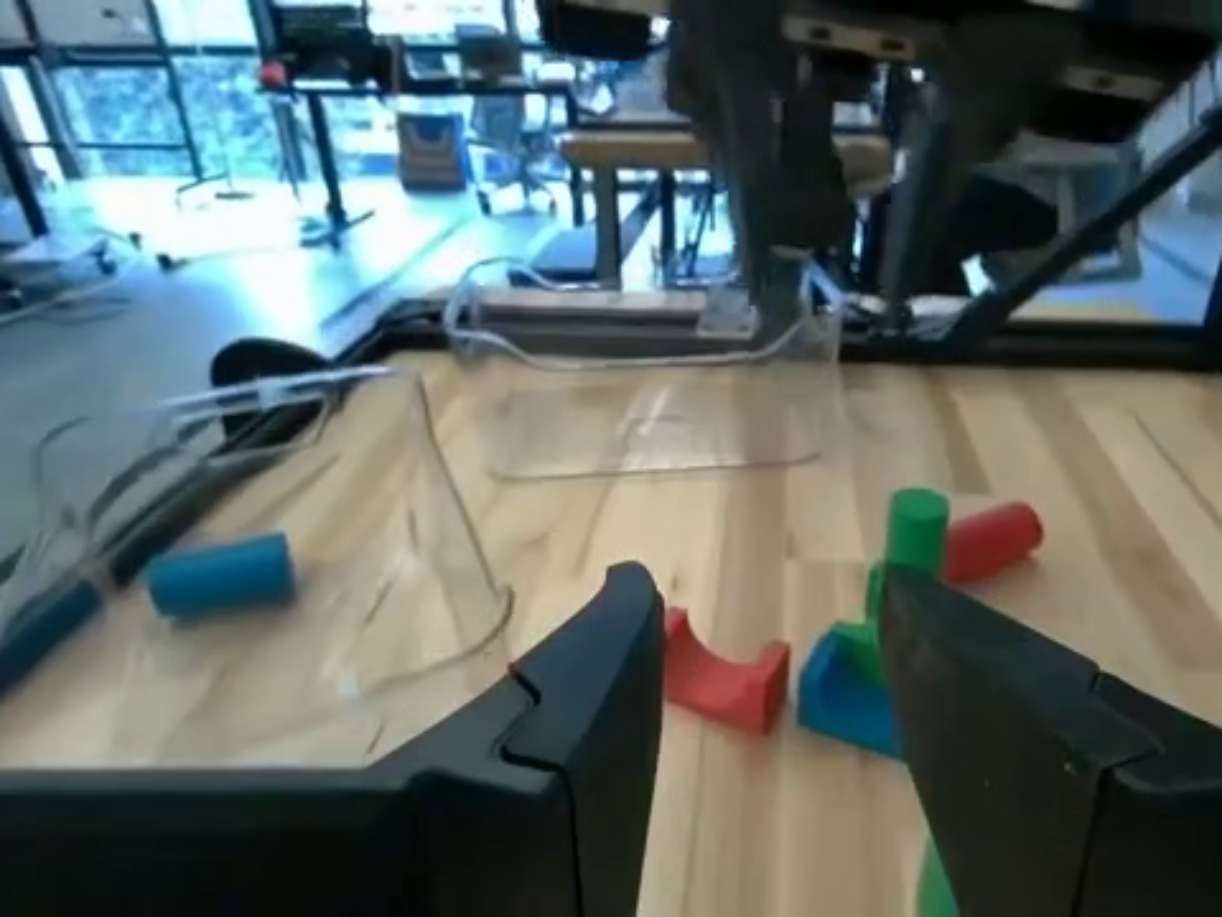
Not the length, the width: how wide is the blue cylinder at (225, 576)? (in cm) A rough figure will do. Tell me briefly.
Around 3 centimeters, I'd say.
